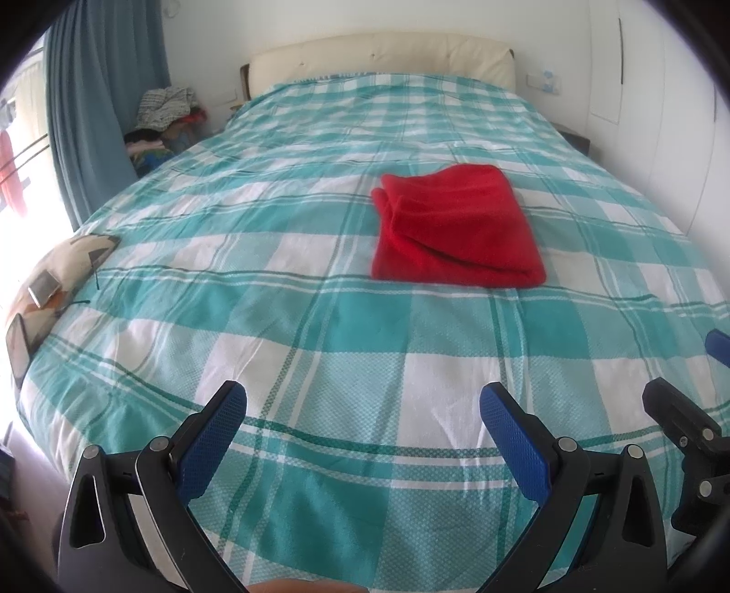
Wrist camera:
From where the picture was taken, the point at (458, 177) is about 15.1 in away.
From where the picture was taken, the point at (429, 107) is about 39.3 in away.
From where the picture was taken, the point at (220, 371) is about 8.5 in away.
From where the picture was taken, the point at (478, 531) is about 4.5 in away.
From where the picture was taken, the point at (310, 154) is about 23.8 in away.
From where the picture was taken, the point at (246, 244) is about 13.8 in away.
